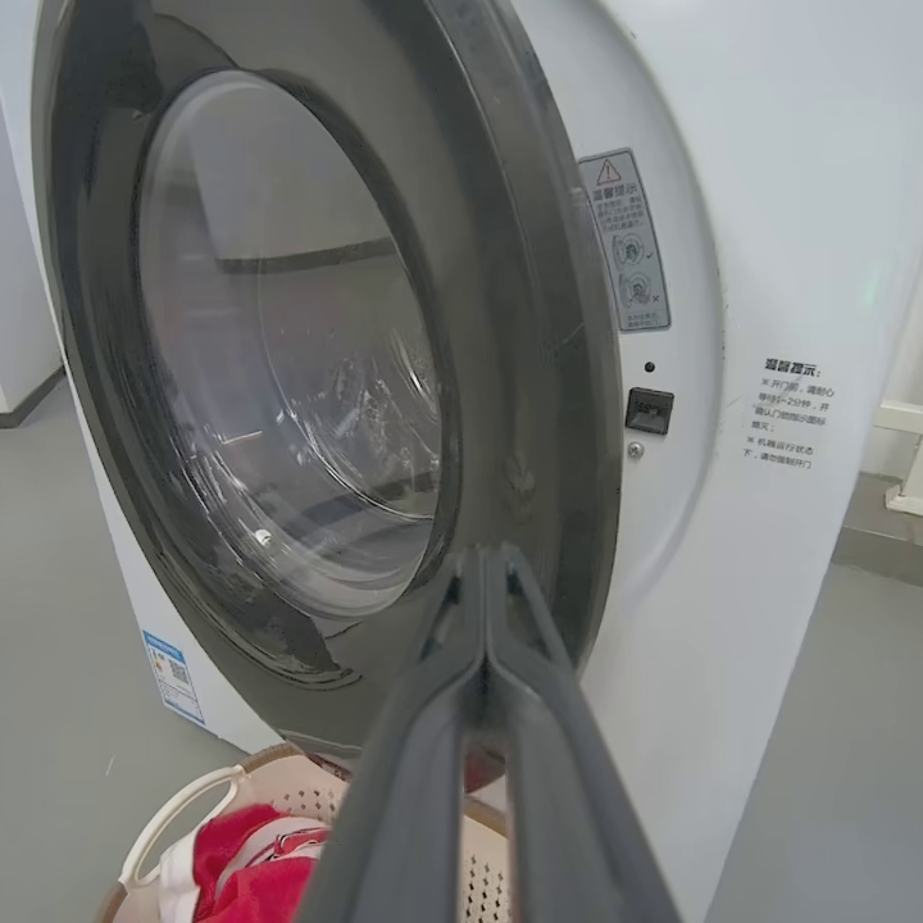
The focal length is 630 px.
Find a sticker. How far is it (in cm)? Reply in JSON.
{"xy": [614, 190], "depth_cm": 29.5}
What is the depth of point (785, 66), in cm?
23.1
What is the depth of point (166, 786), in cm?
68.6
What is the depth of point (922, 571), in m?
1.016
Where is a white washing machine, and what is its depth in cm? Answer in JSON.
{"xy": [483, 248], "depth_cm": 20.9}
